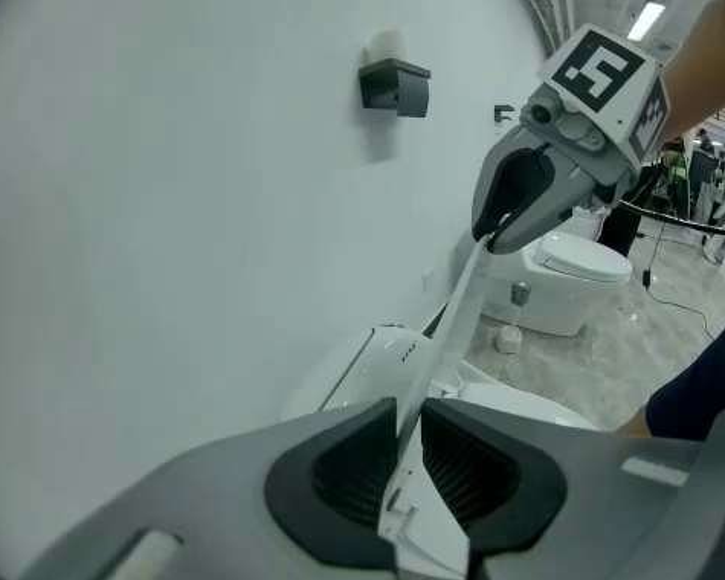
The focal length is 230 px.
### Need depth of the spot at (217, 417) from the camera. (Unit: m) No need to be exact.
0.48 m

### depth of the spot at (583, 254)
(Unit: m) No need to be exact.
0.77 m

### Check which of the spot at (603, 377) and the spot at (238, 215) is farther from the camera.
The spot at (603, 377)

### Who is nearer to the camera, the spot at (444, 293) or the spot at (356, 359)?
The spot at (356, 359)

